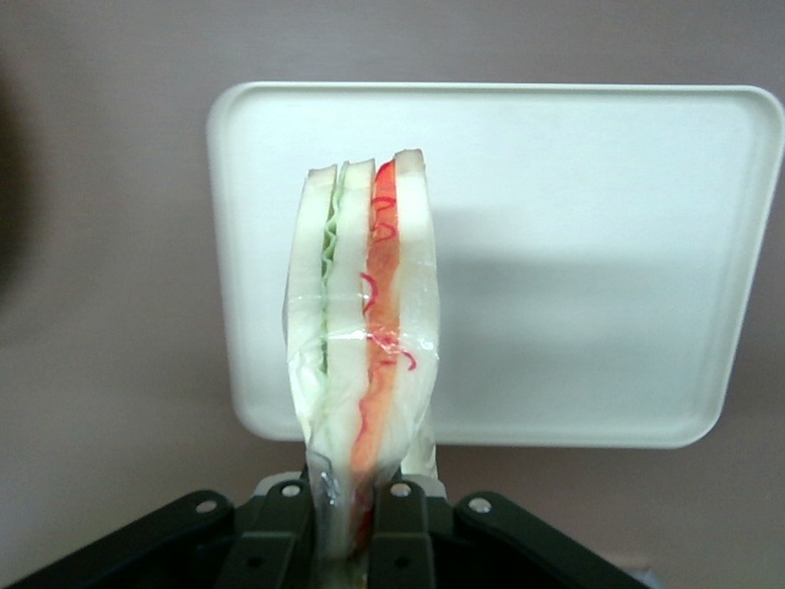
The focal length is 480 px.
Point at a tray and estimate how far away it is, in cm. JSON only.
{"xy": [588, 246], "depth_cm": 33.9}
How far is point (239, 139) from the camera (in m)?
0.33
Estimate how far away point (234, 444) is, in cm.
39.9
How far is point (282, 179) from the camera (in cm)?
33.3
